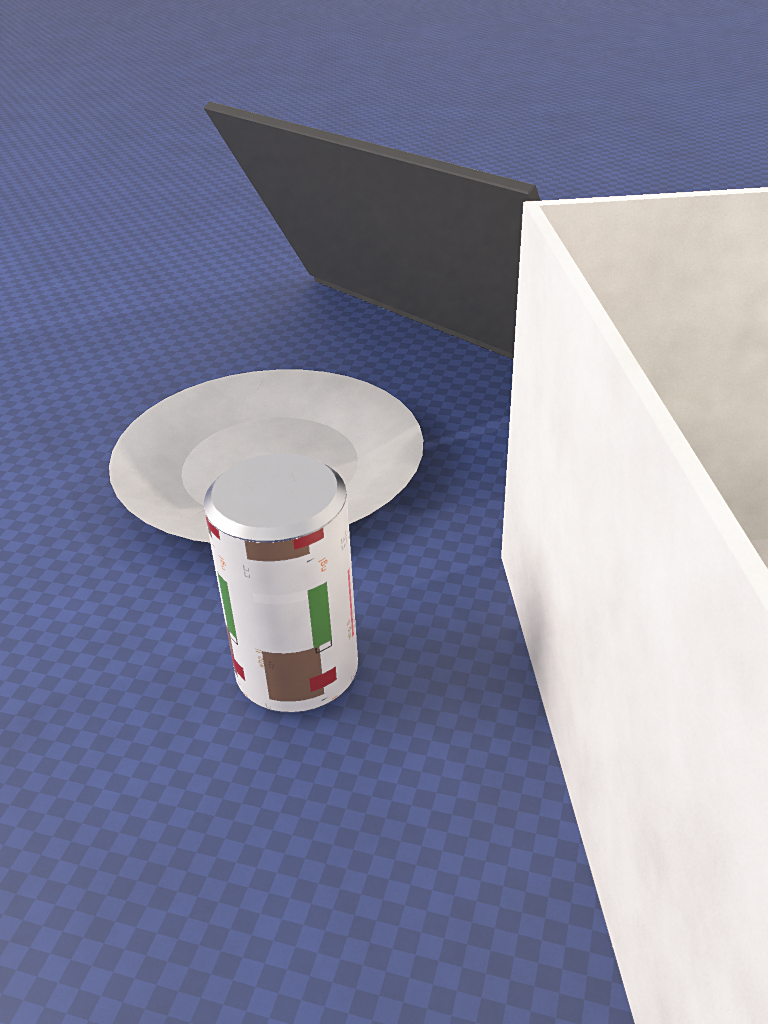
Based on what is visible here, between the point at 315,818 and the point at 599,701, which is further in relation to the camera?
the point at 315,818

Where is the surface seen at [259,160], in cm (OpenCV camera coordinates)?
(-10.2, -28.8, 75.9)

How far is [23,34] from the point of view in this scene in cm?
195.3

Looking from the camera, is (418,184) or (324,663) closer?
(324,663)

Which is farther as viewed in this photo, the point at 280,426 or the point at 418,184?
the point at 280,426

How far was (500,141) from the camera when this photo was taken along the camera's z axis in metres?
1.252

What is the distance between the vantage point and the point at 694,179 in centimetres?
110.8

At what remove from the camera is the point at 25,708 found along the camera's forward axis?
19.14 inches

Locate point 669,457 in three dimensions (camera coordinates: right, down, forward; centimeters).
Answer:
(8.4, -1.6, 27.2)

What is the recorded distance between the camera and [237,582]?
42.5 centimetres

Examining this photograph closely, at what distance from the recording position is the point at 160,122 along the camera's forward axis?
1.378 m

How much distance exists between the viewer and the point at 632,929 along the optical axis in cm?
34.7

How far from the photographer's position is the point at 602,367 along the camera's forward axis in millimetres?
331

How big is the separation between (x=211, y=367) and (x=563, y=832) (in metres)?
0.498

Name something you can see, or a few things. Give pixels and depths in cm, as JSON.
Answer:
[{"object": "can", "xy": [285, 579], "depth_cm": 41.8}]

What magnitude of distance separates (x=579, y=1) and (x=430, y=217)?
1.731 meters

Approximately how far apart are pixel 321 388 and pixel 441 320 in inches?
5.78

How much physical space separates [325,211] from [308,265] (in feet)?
0.414
